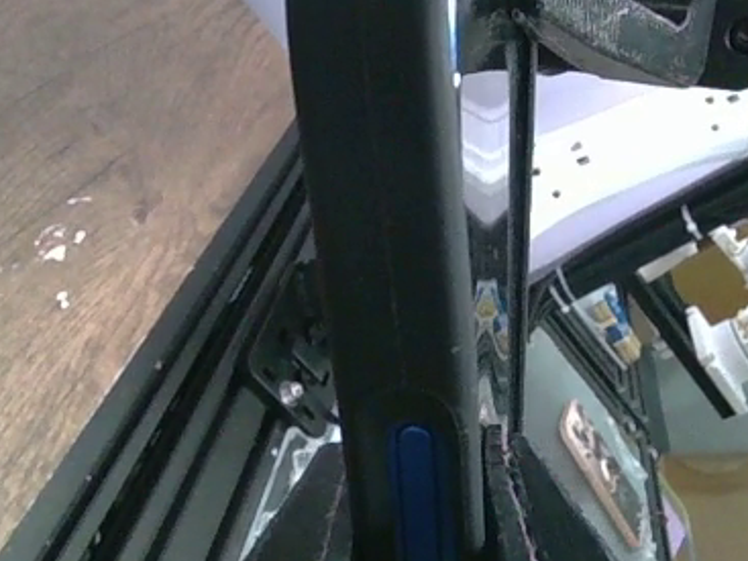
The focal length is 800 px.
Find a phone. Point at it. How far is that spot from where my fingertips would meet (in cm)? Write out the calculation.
Where the fingertips would meet: at (425, 485), depth ≈ 9.5 cm
Phone: at (581, 437), depth ≈ 81.0 cm
Ahead = object depth - fingertip depth = 81.0 - 9.5 = 71.5 cm
Right of the fingertips ≈ 16.4 cm
Down from the fingertips ≈ 21.2 cm
Distance = sqrt(ahead^2 + right^2 + down^2) = sqrt(71.5^2 + 16.4^2 + 21.2^2) = 76.4 cm
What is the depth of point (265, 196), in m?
0.59
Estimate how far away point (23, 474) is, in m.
0.33
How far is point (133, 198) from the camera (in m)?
0.47
